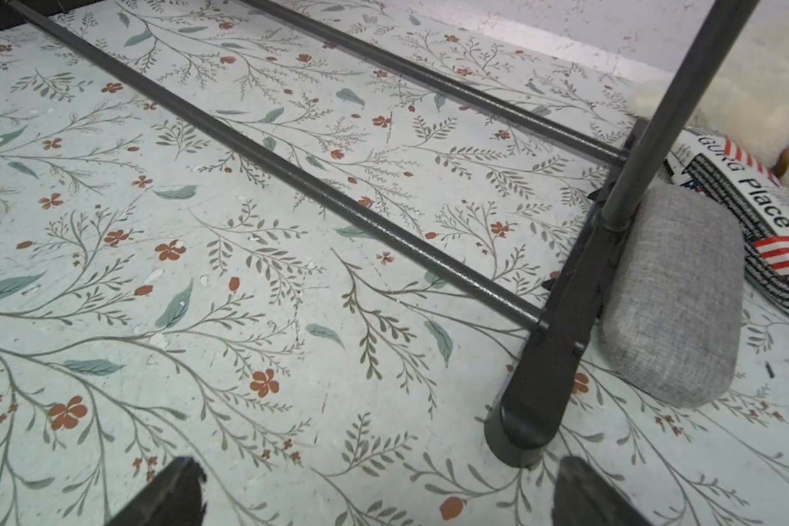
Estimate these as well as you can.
Q1. Question for the scene: gripper goes 0.2 m ahead in its facing direction — is the rack at column 551, row 369 still beyond it? Yes or no?
A1. No.

Q2. Left/right offset of the rack at column 551, row 369 with respect to the end effector (metres)?
A2. 0.083 to the right

